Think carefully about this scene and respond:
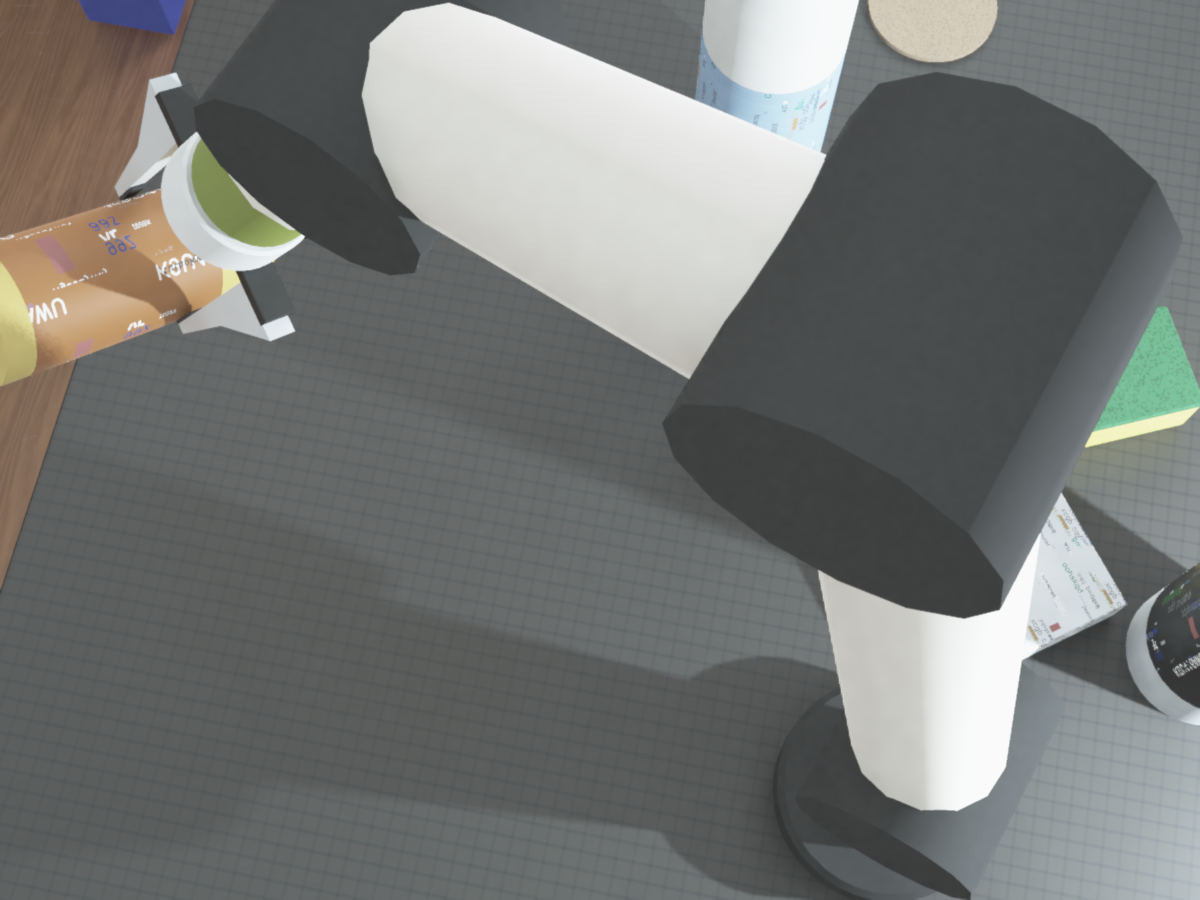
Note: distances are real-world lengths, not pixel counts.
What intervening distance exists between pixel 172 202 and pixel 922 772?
16.04 inches

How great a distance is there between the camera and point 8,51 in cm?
210.5

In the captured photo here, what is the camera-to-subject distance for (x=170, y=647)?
999mm

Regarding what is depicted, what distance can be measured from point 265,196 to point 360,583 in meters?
0.44

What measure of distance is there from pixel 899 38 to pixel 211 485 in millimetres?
572

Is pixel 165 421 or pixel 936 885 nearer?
pixel 936 885

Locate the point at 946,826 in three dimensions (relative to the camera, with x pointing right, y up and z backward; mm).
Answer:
(165, -179, -759)

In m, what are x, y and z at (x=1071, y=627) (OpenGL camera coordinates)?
(0.286, -0.108, -0.969)

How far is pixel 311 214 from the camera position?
605 mm

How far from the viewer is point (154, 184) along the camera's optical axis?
110.5 cm

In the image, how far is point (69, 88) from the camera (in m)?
2.09

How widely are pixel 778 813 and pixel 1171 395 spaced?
1.194 ft

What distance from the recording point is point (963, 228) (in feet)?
1.26

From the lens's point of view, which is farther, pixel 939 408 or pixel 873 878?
pixel 873 878

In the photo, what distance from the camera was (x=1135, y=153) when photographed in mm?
1110

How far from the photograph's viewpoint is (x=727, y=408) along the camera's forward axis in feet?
1.26

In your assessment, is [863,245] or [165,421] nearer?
[863,245]
